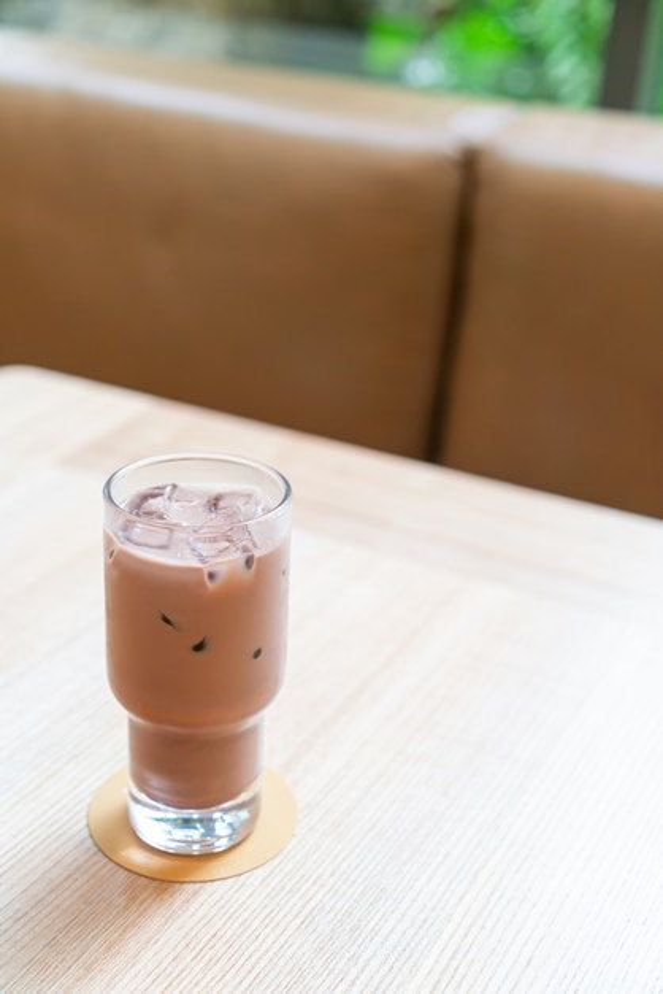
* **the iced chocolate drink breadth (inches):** 2.8
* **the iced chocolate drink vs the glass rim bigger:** iced chocolate drink
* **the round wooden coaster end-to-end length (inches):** 3.3
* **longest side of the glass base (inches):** 2.1
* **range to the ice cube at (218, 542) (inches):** 28.5
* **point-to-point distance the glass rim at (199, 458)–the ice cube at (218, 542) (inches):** 3.0
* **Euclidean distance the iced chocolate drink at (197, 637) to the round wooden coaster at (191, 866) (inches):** 4.0
